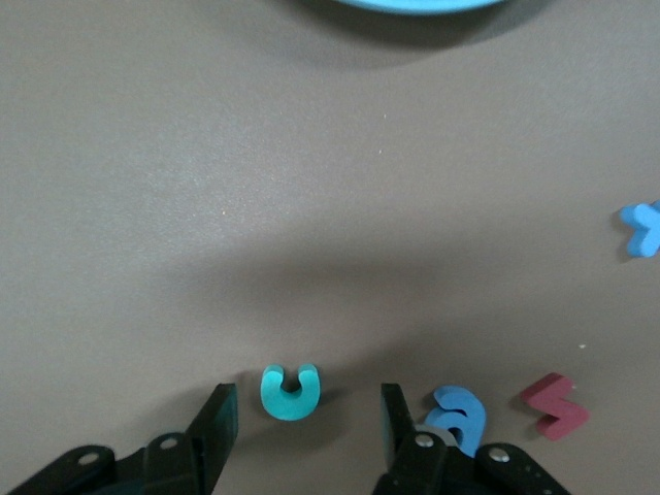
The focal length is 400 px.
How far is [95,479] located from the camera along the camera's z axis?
0.326 feet

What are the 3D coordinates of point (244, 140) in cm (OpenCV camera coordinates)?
(-3.7, -4.6, 16.6)

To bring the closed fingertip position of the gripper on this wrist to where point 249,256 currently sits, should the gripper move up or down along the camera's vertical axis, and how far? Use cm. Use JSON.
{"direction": "up", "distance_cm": 6.0}

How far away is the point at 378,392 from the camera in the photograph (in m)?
0.176

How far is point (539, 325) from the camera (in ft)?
0.598

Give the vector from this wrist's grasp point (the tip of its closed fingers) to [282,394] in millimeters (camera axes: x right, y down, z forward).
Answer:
(-11, -3, 2)

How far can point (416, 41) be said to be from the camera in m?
0.171

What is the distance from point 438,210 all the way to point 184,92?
0.118m

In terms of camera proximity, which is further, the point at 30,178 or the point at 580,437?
the point at 580,437

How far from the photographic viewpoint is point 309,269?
0.171 meters

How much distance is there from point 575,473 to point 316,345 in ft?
0.454

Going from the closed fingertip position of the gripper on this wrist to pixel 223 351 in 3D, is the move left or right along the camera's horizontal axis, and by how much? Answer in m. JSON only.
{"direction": "left", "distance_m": 0.036}

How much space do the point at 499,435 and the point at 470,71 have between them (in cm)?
16.5

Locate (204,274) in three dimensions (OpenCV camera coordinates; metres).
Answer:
(-0.054, 0.010, 0.166)

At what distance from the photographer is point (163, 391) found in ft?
0.546

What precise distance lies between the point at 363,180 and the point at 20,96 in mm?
141

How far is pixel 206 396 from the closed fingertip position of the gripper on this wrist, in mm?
43

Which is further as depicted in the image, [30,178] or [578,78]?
[578,78]

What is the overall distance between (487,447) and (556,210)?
11.8 cm

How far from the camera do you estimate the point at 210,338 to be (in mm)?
168

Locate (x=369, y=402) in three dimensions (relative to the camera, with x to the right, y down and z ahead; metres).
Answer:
(0.016, 0.066, 0.176)

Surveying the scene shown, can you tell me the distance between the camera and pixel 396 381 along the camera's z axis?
0.579ft

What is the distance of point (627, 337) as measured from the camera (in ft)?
0.614

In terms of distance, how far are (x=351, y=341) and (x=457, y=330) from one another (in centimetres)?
4.8

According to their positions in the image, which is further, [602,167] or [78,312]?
[602,167]
